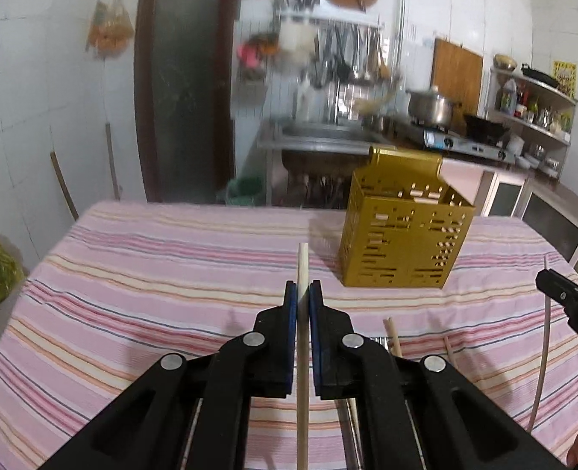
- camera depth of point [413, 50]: 46.1 in
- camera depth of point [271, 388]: 2.5 in
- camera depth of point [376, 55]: 46.0 in
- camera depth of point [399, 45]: 45.6 in
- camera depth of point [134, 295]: 11.3 in
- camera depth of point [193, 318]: 10.7 in
